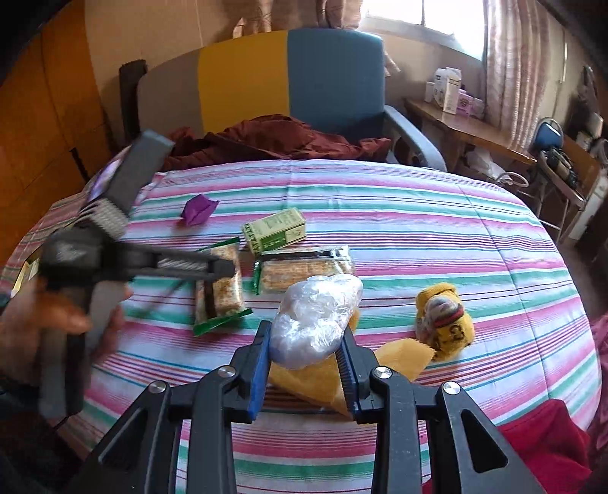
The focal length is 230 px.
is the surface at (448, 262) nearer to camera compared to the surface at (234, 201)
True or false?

true

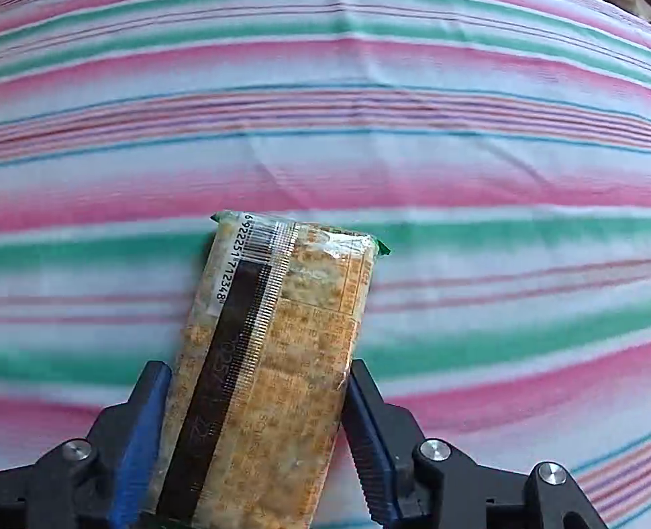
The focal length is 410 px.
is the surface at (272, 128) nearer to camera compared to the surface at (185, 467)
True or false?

false

